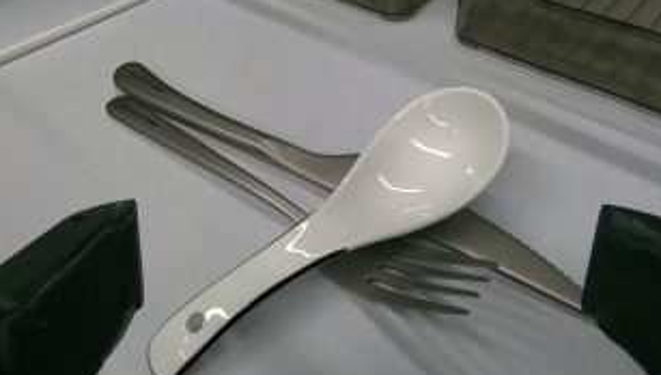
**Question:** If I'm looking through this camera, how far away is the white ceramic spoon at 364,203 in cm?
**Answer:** 15.0 centimeters

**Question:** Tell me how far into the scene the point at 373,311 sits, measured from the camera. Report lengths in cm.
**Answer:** 14.3 centimeters

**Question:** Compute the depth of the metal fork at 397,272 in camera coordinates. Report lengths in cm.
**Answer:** 14.9 centimeters

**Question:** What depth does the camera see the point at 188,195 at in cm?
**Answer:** 18.1 centimeters

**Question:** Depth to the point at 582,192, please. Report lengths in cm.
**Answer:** 16.1 centimeters

